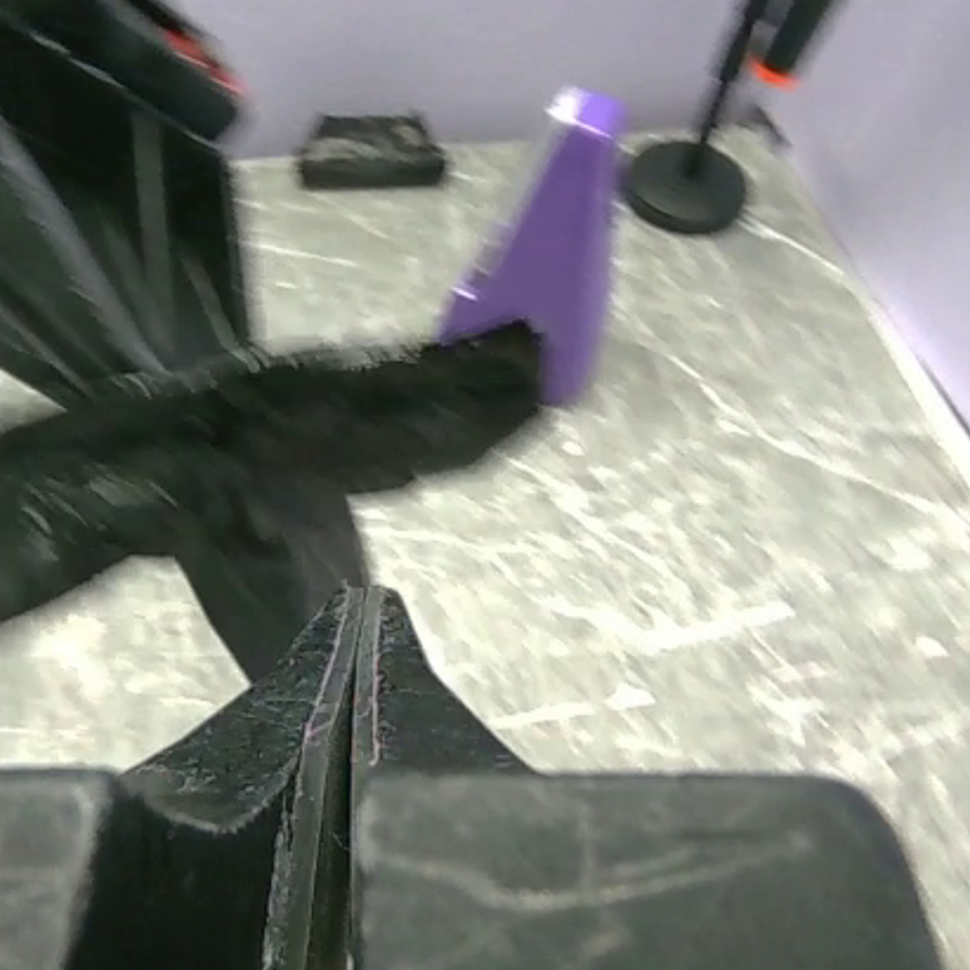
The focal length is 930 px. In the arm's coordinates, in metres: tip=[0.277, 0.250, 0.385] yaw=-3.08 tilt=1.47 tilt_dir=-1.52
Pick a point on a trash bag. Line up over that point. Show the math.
Trash bag: at (173, 466)
Spot straight below the gripper: (335, 955)
Gap right in the image ≈ -0.033 m
Gap up in the image ≈ 0.025 m
Image right, in the arm's axes = (cos(yaw), sin(yaw)) = (cos(-3.08), sin(-3.08)) = (-0.998, -0.062)
Image up, in the arm's axes = (-sin(yaw), cos(yaw)) = (0.062, -0.998)
Move = gap right * image right + gap up * image up = -0.033 * (-0.998, -0.062) + 0.025 * (0.062, -0.998) = (0.034, -0.023) m
Target = tip + move = (0.277, 0.250) + (0.034, -0.023) = (0.311, 0.227) m
Length of the move = sqrt(0.034^2 + (-0.023)^2) = 0.041 m
Lined up already (within 0.02 m)? 0.041 >= 0.02, so no
